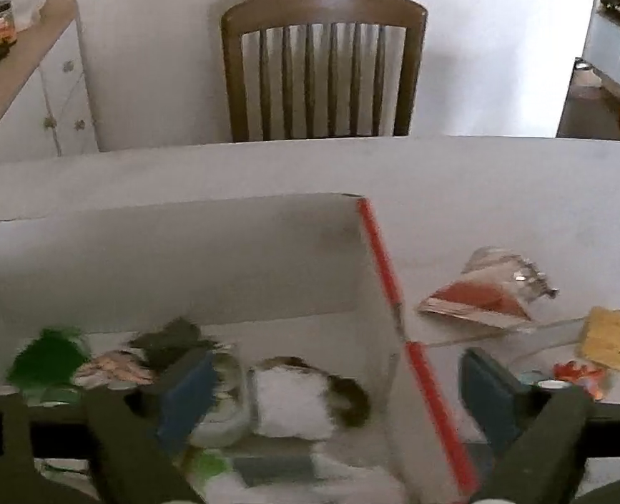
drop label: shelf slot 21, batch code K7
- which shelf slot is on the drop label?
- Slot 21
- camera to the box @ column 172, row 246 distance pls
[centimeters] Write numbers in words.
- thirty-four centimetres
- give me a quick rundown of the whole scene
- A white box with red-edged trim sits on a pale table, holding a jumble of mixed items. A crumpled wrapper and some other small things lie to its right, and dark gripper fingers show along the bottom. Behind the table there's furniture against a light wall.
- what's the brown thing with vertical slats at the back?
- A wooden chair
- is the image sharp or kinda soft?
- Soft and a bit blurry
